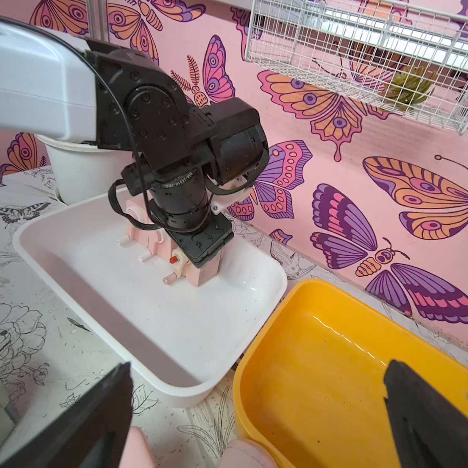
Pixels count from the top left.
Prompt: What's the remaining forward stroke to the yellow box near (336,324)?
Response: It's 26.6 cm.

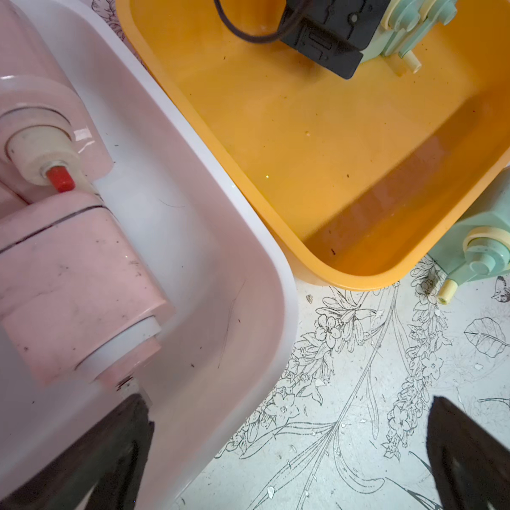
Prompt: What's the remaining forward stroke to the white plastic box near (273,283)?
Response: It's 6.8 cm.

